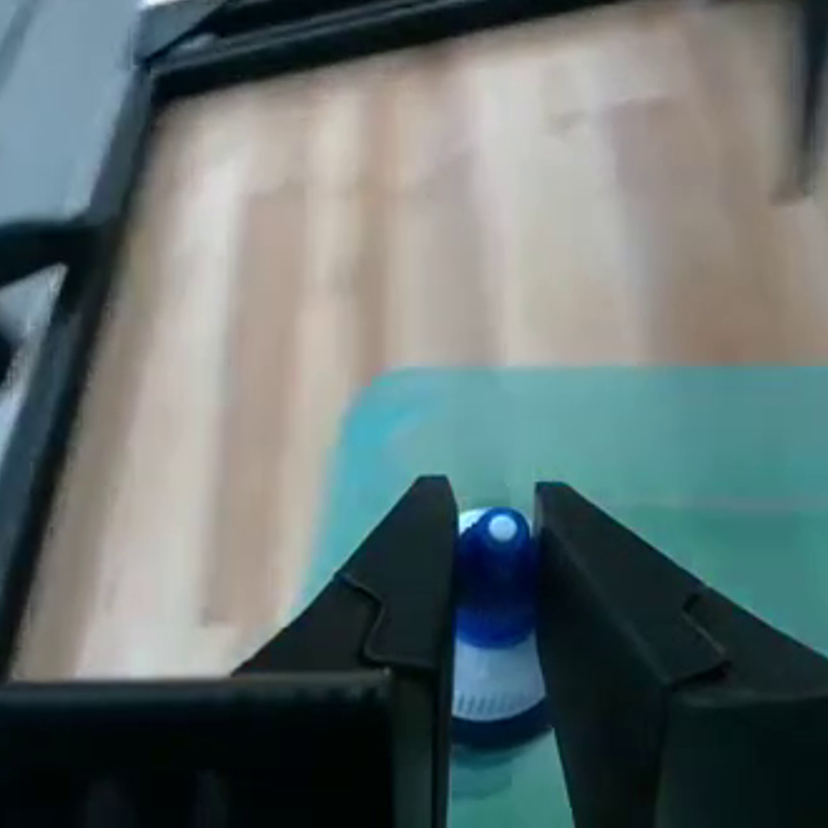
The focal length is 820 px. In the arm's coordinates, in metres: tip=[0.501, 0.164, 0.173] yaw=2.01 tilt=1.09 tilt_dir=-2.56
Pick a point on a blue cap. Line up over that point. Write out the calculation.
Blue cap: pixel (495, 548)
Going straight down, the gripper lands at: (630, 816)
Offset right in the picture ~ 0.000 m
Offset up in the picture ~ -0.009 m, ignoring height (the point only appears above the landing spot because of the viewpoint)
Picture right, in the arm's axes = (cos(yaw), sin(yaw)) = (cos(2.01), sin(2.01)) = (-0.425, 0.905)
Picture up, in the arm's axes = (-sin(yaw), cos(yaw)) = (-0.905, -0.425)
Move = offset right * picture right + offset up * picture up = 0.000 * (-0.425, 0.905) + (-0.009) * (-0.905, -0.425) = (0.008, 0.004) m
New position = tip + move = (0.501, 0.164) + (0.008, 0.004) = (0.509, 0.168) m
Distance to move = sqrt(0.008**2 + 0.004**2) = 0.009 m
Lined up to begin with (within 0.02 m)? 0.009 < 0.02, so yes
